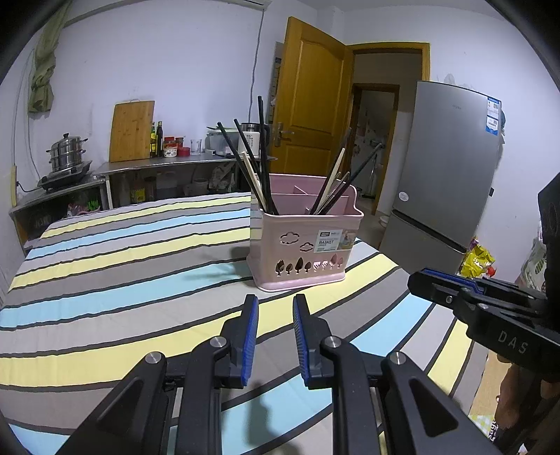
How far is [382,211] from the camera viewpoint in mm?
2839

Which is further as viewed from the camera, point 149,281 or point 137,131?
point 137,131

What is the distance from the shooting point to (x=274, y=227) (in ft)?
0.810

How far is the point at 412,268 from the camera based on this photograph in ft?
3.298

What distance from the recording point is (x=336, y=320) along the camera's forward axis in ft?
0.819

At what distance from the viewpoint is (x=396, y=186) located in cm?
255.5

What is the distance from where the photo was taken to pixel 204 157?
4.133ft

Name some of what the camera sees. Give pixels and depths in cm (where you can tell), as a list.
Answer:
- pink utensil basket (265, 230): 25.3 cm
- steamer pot (66, 150)
- yellow door (311, 91): 138.7 cm
- grey fridge (447, 168): 73.5 cm
- striped table (104, 280): 24.6 cm
- steel counter (168, 164): 103.1 cm

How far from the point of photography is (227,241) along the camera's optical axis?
15.32 inches

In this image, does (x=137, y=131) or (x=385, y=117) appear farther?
(x=385, y=117)

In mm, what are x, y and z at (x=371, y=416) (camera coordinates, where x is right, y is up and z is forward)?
(26, -48, 41)

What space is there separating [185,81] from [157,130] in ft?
1.455

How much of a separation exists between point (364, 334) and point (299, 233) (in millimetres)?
150

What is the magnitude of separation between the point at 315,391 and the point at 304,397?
1.3 centimetres

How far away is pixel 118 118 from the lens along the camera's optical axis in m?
0.985

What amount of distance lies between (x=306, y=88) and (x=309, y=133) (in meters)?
0.393

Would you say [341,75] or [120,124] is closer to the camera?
[120,124]

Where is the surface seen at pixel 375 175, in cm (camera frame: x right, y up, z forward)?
(184.5, 130.0, 361.3)
